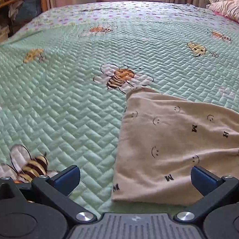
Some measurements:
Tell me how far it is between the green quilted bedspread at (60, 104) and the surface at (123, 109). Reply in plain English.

Measured point to point, the green quilted bedspread at (60, 104) and the surface at (123, 109) are 13.3 centimeters apart.

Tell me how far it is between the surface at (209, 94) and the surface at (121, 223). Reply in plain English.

Measured point to point, the surface at (209, 94) and the surface at (121, 223) are 37.1 centimeters apart.

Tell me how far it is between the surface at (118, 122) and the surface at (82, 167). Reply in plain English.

Measured point to point, the surface at (118, 122) and the surface at (82, 167) are 10.3 centimeters apart.

